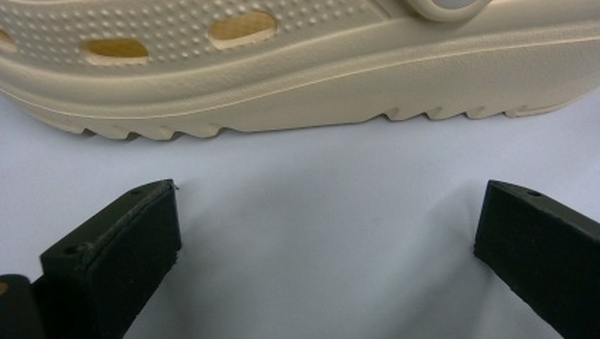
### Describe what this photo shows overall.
A cream clog with ventilation holes and a ridged sole rests on a plain, pale surface, with only part of it in view at the top. Two dark gripper fingers reach in from the lower left and right, with nothing held between them.

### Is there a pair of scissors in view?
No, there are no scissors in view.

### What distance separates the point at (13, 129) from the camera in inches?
around 5.1 inches

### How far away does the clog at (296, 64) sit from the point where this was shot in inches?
around 3.9 inches

